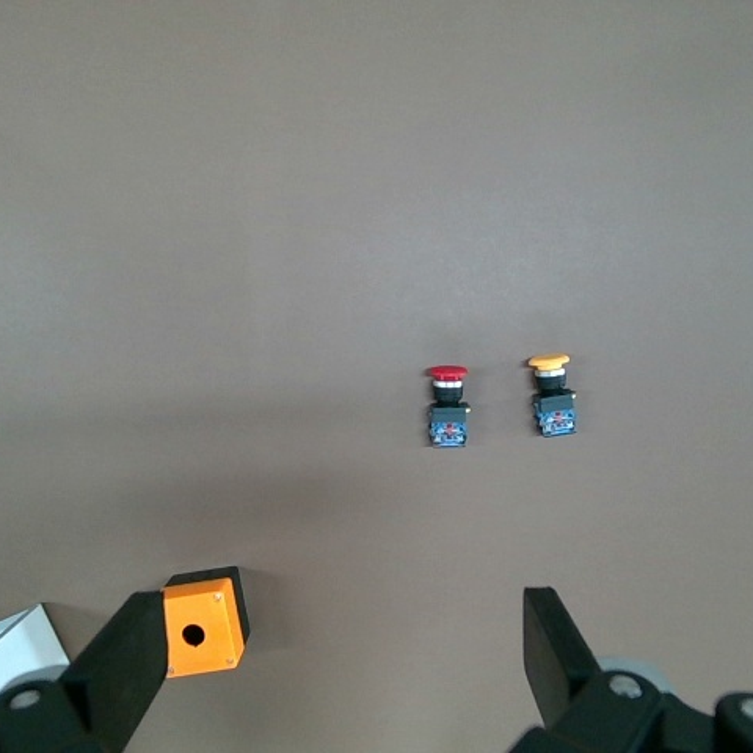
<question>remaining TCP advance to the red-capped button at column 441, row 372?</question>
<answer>about 42.8 cm</answer>
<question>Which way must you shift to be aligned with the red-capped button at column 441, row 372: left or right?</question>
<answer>right</answer>
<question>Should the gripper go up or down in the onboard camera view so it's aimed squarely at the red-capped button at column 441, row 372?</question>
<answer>up</answer>
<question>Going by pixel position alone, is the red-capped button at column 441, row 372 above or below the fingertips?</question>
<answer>above</answer>
